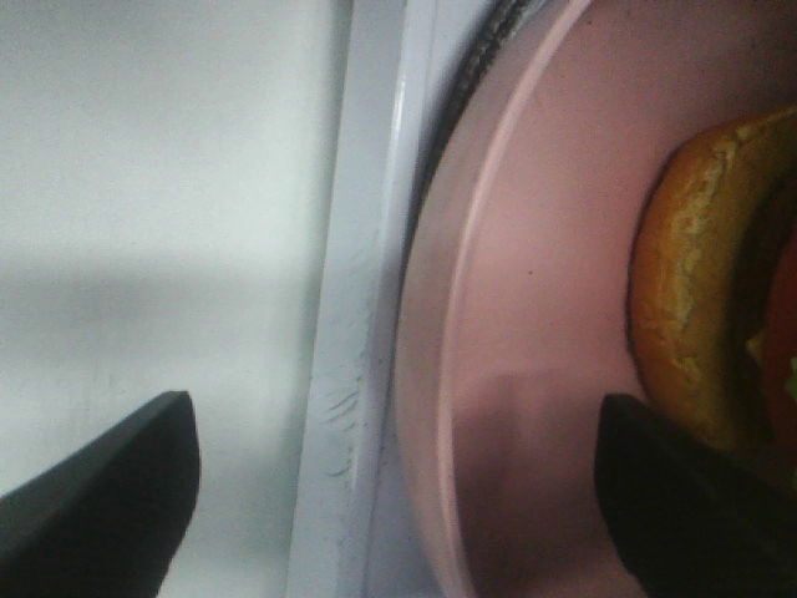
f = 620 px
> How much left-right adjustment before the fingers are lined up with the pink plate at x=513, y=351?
Right: 3.3 cm
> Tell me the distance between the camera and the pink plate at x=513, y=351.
17.4 cm
